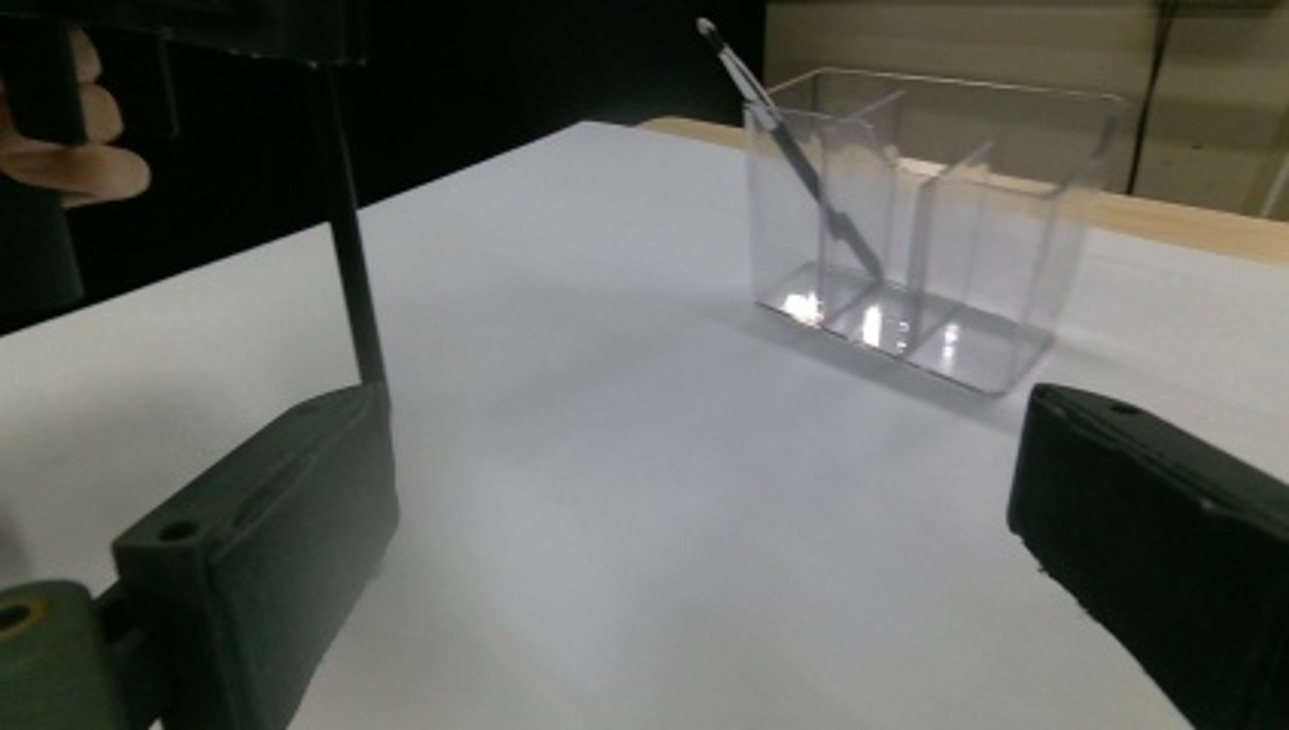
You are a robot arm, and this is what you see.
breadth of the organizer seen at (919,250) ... 12.8 cm.
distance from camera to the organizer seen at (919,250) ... 24.9 cm.
